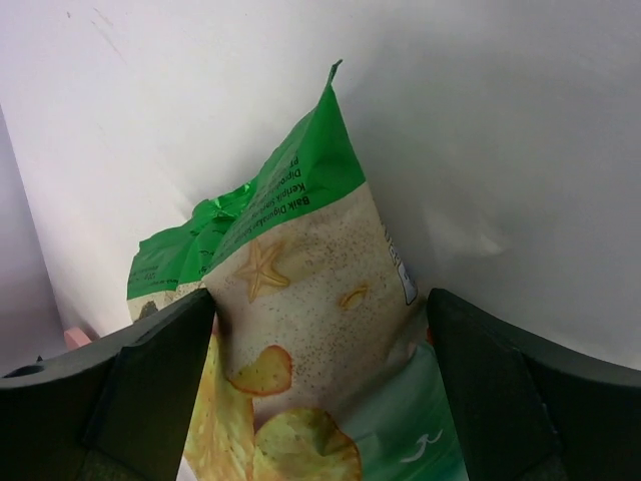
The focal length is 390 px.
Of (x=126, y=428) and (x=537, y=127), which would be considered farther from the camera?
(x=537, y=127)

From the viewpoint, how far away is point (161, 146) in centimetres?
24.0

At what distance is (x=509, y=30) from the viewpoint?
0.10 m

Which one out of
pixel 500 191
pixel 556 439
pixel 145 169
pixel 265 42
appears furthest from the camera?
pixel 145 169

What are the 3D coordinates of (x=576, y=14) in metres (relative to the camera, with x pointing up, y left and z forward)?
(0.053, -0.058, 0.090)

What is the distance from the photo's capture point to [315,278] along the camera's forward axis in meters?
0.11

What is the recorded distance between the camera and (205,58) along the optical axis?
0.18m

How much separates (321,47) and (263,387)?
116mm

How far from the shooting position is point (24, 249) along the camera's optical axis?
0.63 metres

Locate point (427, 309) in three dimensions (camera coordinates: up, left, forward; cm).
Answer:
(-2.4, -3.9, 14.8)

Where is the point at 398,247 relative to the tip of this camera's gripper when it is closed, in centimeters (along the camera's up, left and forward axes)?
(1.9, -3.0, 0.1)

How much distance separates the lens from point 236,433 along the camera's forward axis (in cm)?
12.6

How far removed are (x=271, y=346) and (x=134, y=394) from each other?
0.135 ft

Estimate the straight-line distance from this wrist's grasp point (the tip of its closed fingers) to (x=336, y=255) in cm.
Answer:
4.0

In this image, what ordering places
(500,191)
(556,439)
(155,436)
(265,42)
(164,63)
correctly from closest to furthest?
(556,439) < (155,436) < (500,191) < (265,42) < (164,63)

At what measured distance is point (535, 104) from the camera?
10.2cm

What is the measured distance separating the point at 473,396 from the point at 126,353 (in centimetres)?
8.7

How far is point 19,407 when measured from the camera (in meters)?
0.05

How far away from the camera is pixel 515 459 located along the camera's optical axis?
0.08 metres

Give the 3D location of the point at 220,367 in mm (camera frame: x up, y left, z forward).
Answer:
(-41, 35, 130)

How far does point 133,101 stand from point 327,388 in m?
0.22

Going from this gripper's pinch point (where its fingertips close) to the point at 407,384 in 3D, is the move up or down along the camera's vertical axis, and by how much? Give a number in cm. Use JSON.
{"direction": "down", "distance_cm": 2.6}

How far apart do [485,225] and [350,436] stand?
7.8 centimetres

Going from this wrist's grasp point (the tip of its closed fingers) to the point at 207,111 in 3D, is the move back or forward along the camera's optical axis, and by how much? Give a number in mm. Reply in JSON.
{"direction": "forward", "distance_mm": 47}

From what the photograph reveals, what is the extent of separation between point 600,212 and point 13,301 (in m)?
0.87

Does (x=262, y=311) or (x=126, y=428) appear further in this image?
(x=262, y=311)

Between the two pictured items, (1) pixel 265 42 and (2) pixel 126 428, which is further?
(1) pixel 265 42
